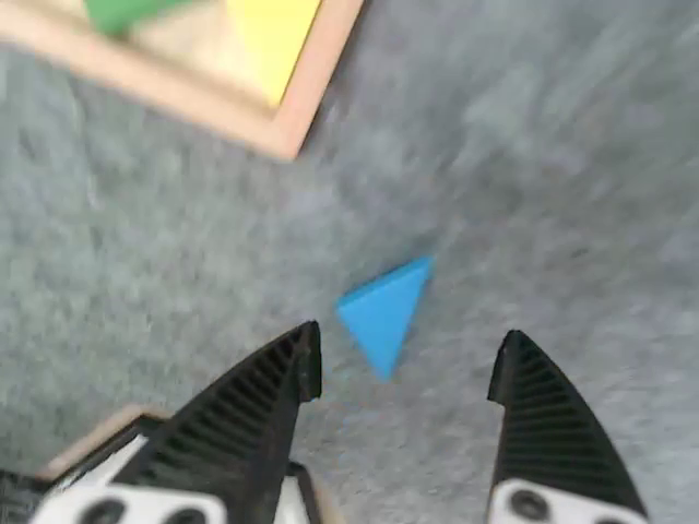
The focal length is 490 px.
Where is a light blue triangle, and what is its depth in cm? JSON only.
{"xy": [377, 311], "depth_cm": 16.1}
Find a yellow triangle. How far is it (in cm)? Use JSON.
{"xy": [273, 27], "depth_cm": 13.1}
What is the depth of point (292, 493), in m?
0.201
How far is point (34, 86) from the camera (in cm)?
14.5
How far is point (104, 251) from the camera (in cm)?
16.4
